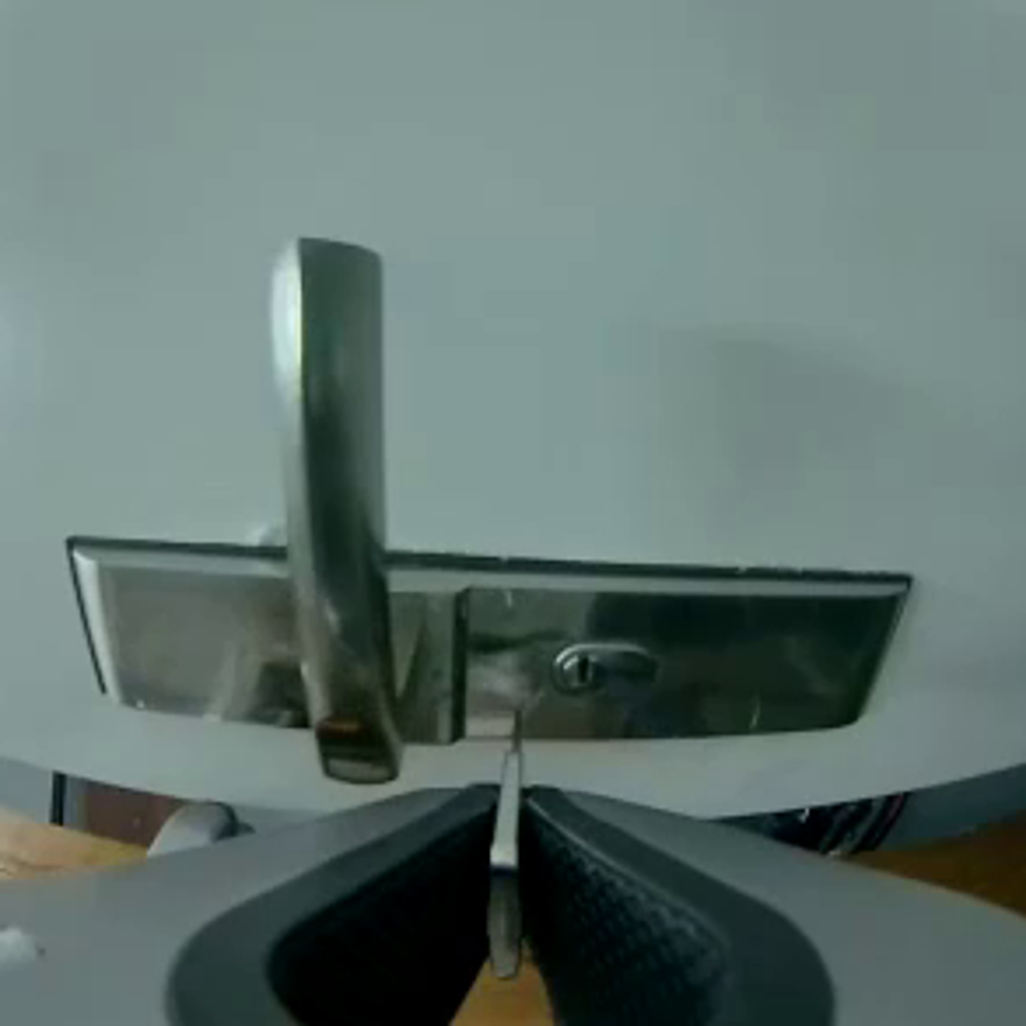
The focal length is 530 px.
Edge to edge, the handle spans 20 millimetres.
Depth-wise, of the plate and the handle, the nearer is the handle.
